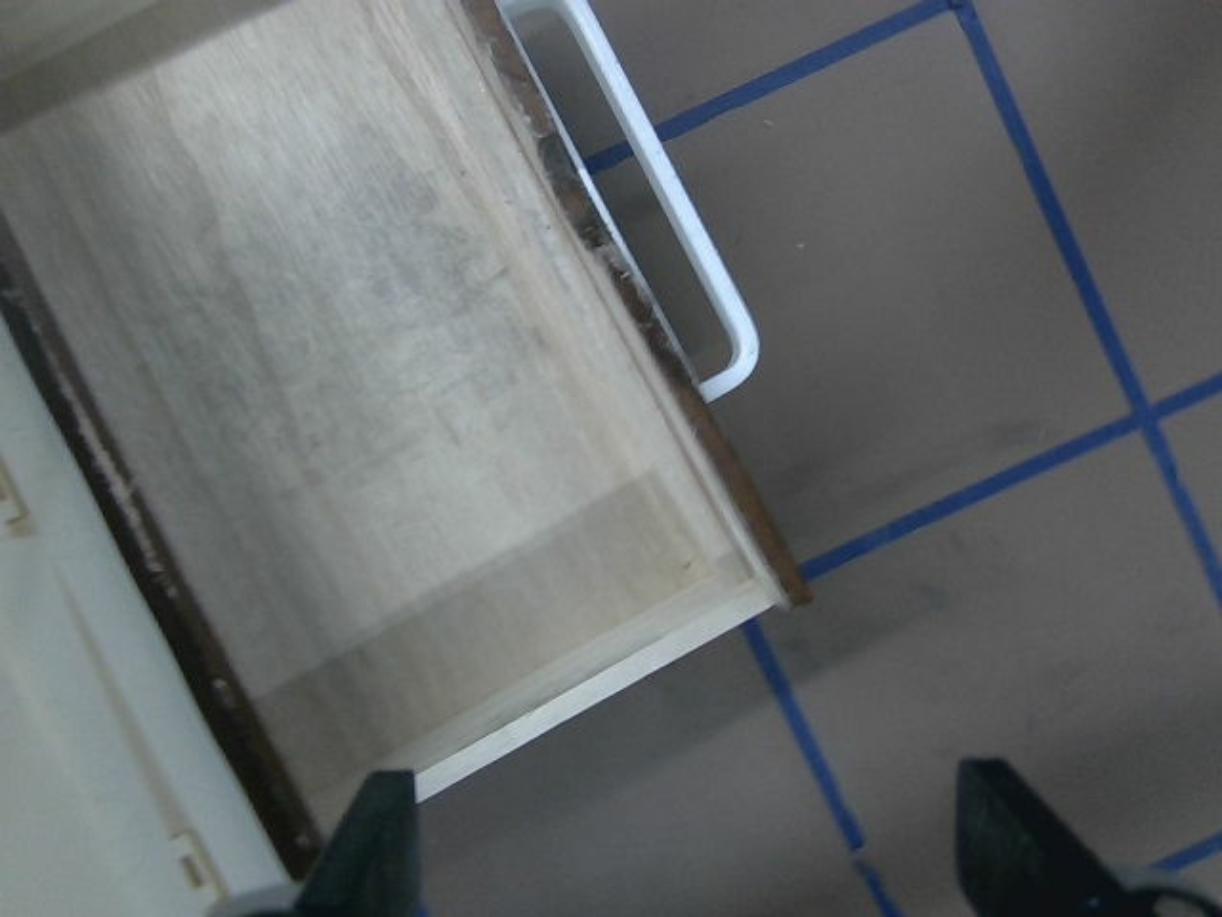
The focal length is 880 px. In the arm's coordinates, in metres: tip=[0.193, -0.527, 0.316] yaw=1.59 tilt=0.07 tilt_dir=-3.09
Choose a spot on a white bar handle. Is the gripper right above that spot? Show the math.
White bar handle: at (701, 262)
Spot straight below the gripper: (648, 592)
Error right in the image ≈ 0.020 m
Error up in the image ≈ 0.125 m
Image right, in the arm's axes = (cos(yaw), sin(yaw)) = (cos(1.59), sin(1.59)) = (-0.019, 1.000)
Image up, in the arm's axes = (-sin(yaw), cos(yaw)) = (-1.000, -0.019)
Move = error right * image right + error up * image up = 0.020 * (-0.019, 1.000) + 0.125 * (-1.000, -0.019) = (-0.125, 0.018) m
New position = tip + move = (0.193, -0.527) + (-0.125, 0.018) = (0.068, -0.509) m
Length of the move = sqrt((-0.125)^2 + 0.018^2) = 0.126 m
Lined up (within 0.02 m)? 0.126 >= 0.02, so no
